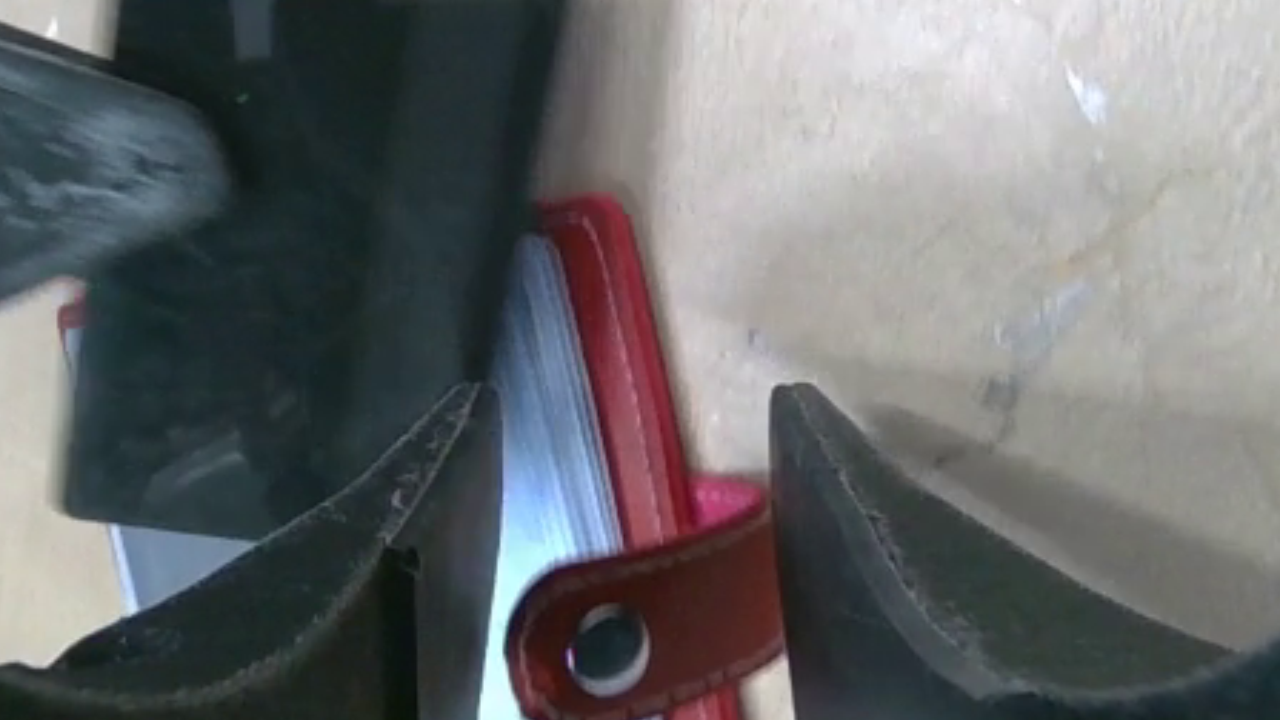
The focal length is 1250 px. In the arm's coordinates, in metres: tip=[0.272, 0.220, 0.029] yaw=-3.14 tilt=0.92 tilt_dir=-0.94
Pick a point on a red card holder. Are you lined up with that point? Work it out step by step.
Red card holder: at (687, 575)
Going straight down, the gripper lands at: (728, 371)
Gap right in the picture ≈ 0.010 m (as if seen from straight overhead; perspective puts the point's pixel left of the landing spot)
Gap up in the picture ≈ -0.018 m
Picture right, in the arm's axes = (cos(yaw), sin(yaw)) = (cos(-3.14), sin(-3.14)) = (-1.000, -0.002)
Picture up, in the arm's axes = (-sin(yaw), cos(yaw)) = (0.002, -1.000)
Move = gap right × picture right + gap up × picture up = 0.010 × (-1.000, -0.002) + (-0.018) × (0.002, -1.000) = (-0.010, 0.018) m
Target = tip + move = (0.272, 0.220) + (-0.010, 0.018) = (0.262, 0.238) m
Distance to move = √((-0.010)² + 0.018²) = 0.021 m
Lined up (within 0.02 m)? 0.021 ≥ 0.02, so no
